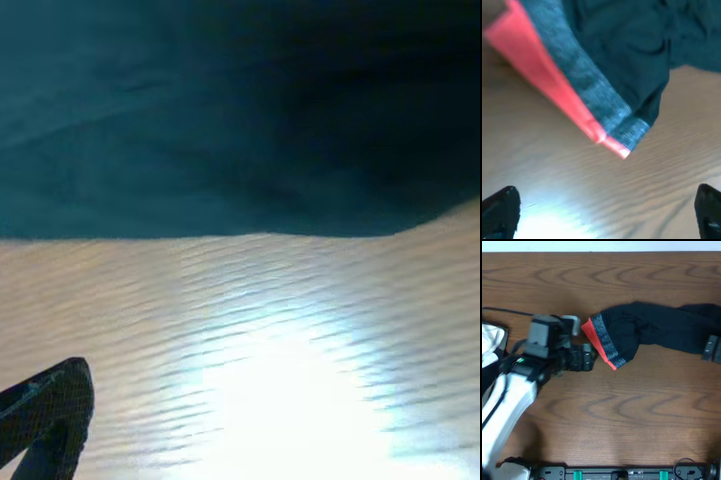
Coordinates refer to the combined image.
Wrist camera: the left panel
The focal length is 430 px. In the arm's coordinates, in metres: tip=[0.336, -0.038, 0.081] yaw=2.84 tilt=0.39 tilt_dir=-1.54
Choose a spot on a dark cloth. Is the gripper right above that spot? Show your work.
Dark cloth: pixel (216, 108)
Going straight down, the gripper lands at: (334, 306)
Error right in the picture ≈ -0.051 m
Error up in the picture ≈ 0.085 m
Picture right, in the arm's axes = (cos(yaw), sin(yaw)) = (cos(2.84), sin(2.84)) = (-0.955, 0.297)
Picture up, in the arm's axes = (-sin(yaw), cos(yaw)) = (-0.297, -0.955)
Move = error right × picture right + error up × picture up = -0.051 × (-0.955, 0.297) + 0.085 × (-0.297, -0.955) = (0.023, -0.096) m
Goal = tip + move = (0.336, -0.038) + (0.023, -0.096) = (0.359, -0.134) m
Distance to move = √(0.023² + (-0.096)²) = 0.099 m
Lined up (within 0.02 m)? 0.099 ≥ 0.02, so no
